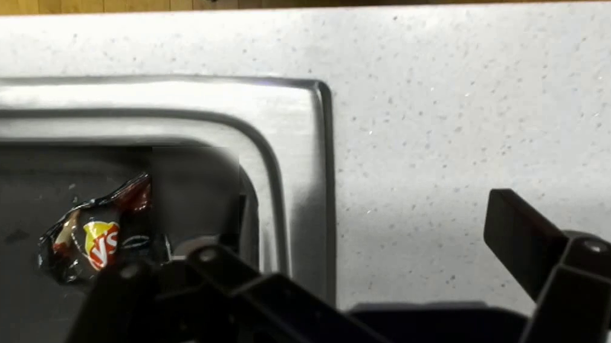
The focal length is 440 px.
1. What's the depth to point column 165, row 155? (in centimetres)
About 40.3 centimetres
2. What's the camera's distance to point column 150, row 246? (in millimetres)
About 416 millimetres
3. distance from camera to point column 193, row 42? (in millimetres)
About 271 millimetres
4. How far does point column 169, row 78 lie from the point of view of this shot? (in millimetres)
About 273 millimetres
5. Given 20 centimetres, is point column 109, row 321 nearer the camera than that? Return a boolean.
True
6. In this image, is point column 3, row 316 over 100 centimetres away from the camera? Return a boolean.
False
